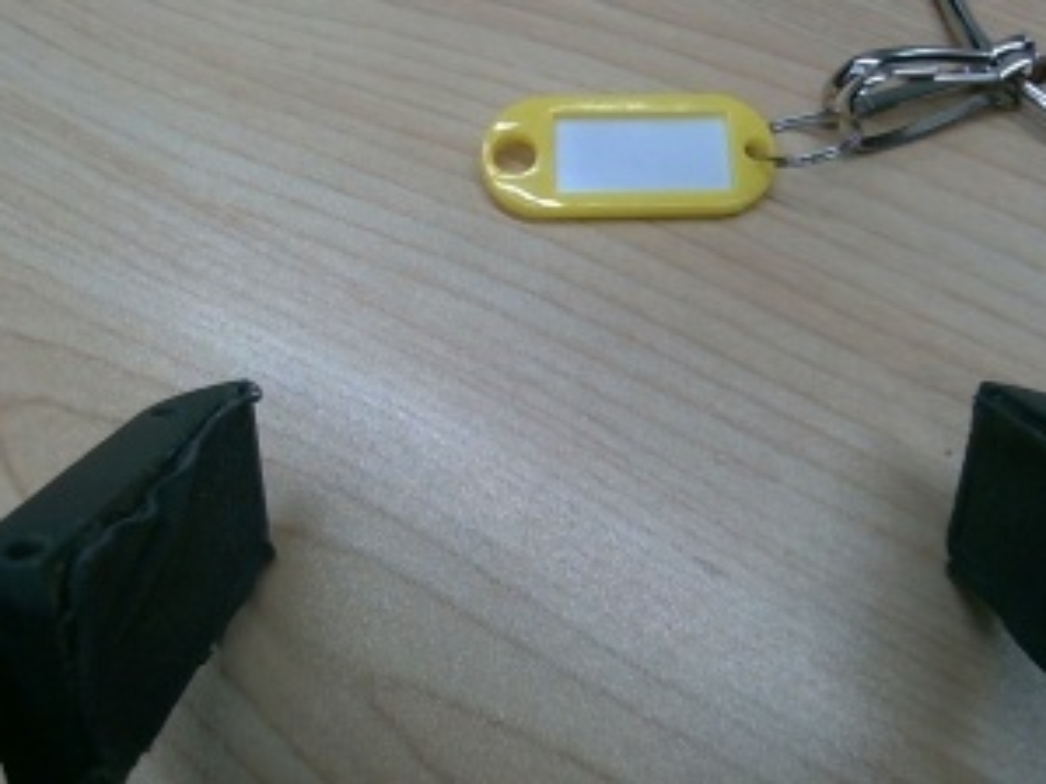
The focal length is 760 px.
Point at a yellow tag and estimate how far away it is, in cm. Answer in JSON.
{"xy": [627, 155], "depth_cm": 12.3}
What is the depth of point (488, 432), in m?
0.106
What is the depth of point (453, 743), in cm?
8.8
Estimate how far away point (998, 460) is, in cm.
7.7
